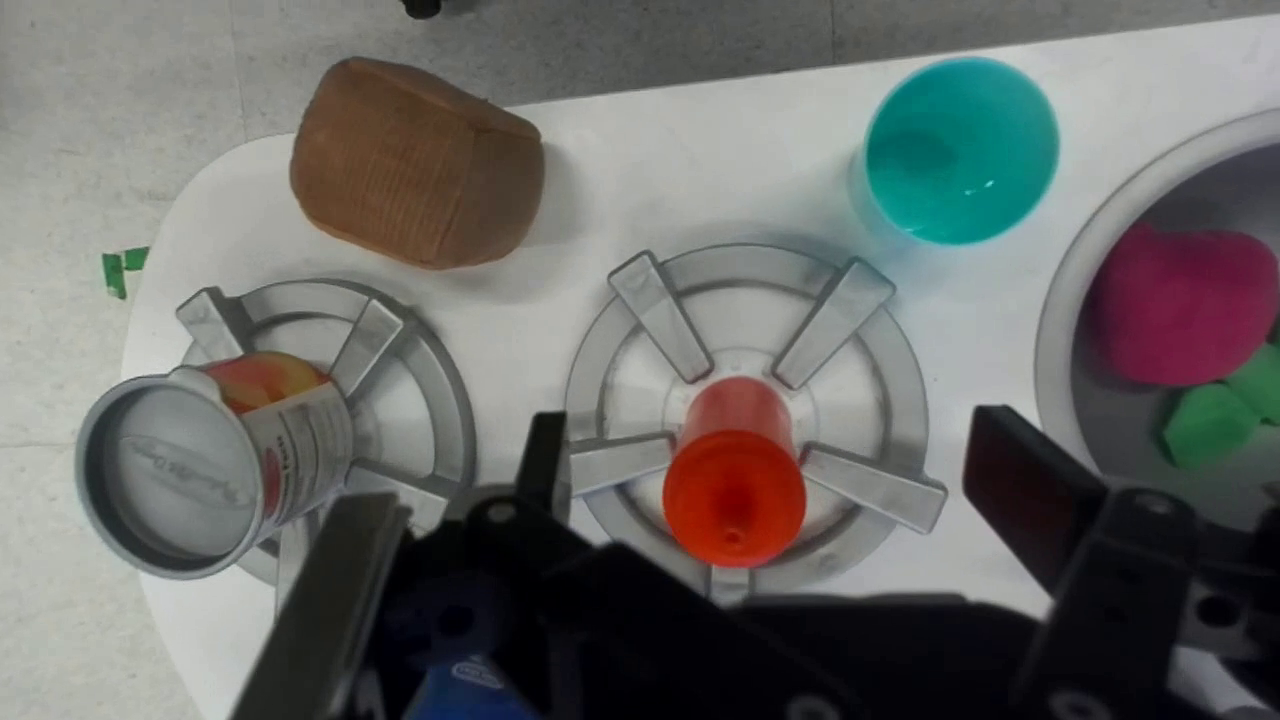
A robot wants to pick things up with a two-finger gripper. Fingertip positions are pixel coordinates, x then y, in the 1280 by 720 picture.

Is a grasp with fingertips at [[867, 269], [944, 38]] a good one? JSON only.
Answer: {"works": true}

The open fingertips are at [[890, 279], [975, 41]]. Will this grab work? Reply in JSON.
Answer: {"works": true}

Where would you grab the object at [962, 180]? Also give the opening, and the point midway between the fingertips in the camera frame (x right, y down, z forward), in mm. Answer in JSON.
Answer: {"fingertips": [[884, 55], [996, 269]], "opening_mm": 73, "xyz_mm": [91, -60, 222]}

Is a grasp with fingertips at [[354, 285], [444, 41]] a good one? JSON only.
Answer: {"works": true}

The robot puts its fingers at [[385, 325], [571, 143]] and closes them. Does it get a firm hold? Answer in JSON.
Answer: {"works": false, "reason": "slips"}

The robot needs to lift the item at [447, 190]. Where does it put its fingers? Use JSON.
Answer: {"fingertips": [[326, 255], [514, 74]]}

